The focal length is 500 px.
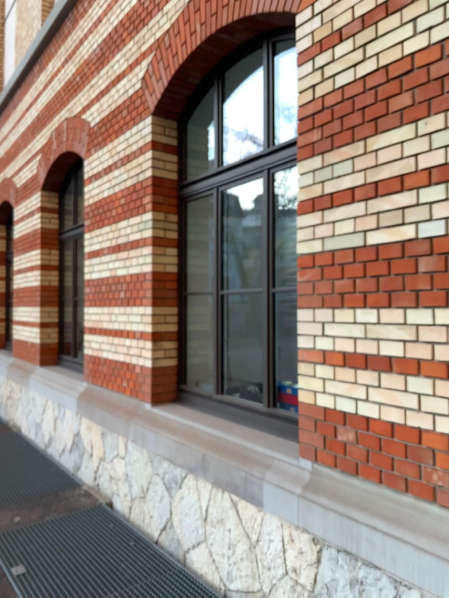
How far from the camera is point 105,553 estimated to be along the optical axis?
3.37 meters

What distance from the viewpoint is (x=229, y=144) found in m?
3.99

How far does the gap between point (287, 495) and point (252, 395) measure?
1017 mm

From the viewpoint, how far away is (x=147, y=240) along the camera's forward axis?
13.9ft

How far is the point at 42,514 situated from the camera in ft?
13.2

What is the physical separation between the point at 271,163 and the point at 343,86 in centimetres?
90

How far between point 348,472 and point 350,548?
1.06 ft

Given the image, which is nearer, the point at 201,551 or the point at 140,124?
the point at 201,551

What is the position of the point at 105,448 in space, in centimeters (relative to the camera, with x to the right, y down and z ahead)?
(-105, 139, 442)

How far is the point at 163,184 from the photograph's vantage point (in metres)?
4.14

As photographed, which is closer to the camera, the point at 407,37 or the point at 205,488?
the point at 407,37

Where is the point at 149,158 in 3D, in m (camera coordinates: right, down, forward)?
(-0.62, -1.13, 4.19)

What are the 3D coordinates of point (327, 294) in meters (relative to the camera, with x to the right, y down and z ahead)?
(0.51, 0.01, 2.46)

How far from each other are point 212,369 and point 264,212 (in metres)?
1.67

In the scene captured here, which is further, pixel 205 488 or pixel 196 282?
pixel 196 282

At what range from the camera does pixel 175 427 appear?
3549mm

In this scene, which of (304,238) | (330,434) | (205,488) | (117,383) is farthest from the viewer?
(117,383)

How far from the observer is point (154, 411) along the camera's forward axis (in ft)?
12.8

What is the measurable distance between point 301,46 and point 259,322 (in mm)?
1632

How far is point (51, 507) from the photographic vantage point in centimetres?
415

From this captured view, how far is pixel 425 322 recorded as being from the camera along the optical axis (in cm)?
201

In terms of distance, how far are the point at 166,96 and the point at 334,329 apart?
2504 millimetres

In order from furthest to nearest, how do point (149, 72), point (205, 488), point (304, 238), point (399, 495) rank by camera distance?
1. point (149, 72)
2. point (205, 488)
3. point (304, 238)
4. point (399, 495)
